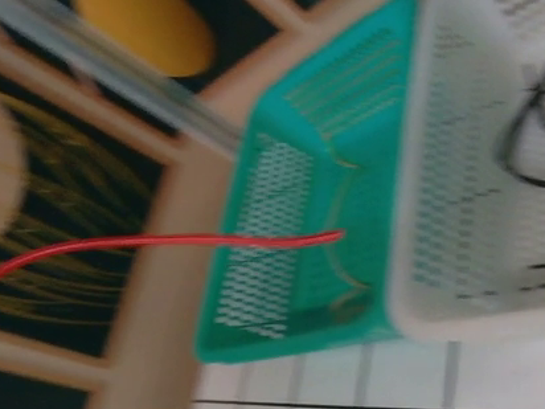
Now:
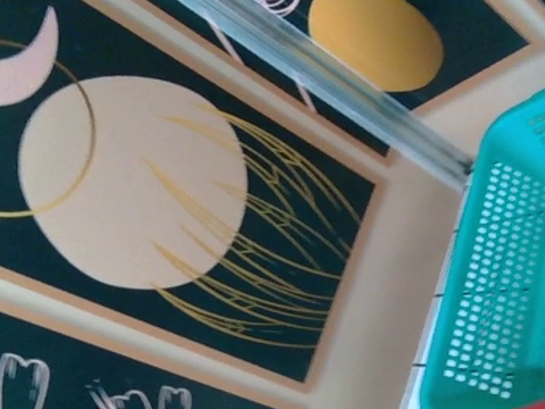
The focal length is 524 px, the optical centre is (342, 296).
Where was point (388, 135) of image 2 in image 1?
[176, 119]
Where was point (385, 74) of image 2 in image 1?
[165, 59]
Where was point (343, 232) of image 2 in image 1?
[134, 209]
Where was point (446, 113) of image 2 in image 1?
[229, 98]
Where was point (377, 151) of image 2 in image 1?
[166, 134]
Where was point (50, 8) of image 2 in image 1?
out of view
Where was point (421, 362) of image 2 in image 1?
hidden
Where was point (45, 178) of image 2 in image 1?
out of view
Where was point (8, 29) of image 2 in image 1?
out of view
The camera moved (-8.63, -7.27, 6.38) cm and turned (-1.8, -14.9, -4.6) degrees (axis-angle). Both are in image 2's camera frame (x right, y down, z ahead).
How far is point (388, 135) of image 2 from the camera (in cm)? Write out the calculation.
Match in image 1: (176, 119)
Lens distortion: small
Corrected for the turn = (176, 119) rotated by (1.8, 14.9, 4.6) degrees = (331, 101)
Shift in x = 331 - 388 = -57 px
Pixels from centre = 331 - 342 = -11 px
Depth = (focal length × move right - pixels from centre × move ahead) / shift = (524 × (-8.63) - (-11) × 6.38) / (-57) = (-4522.12 - (-70.18)) / (-57) = -4451.94 / (-57) = 78.1 cm
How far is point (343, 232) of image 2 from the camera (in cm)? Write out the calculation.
Match in image 1: (134, 209)
Lens distortion: small
Corrected for the turn = (134, 209) rotated by (1.8, 14.9, 4.6) degrees = (287, 188)
Shift in x = 287 - 343 = -56 px
Pixels from centre = 287 - 342 = -55 px
Depth = (focal length × move right - pixels from centre × move ahead) / shift = (524 × (-8.63) - (-55) × 6.38) / (-56) = (-4522.12 - (-350.9)) / (-56) = -4171.22 / (-56) = 74.5 cm
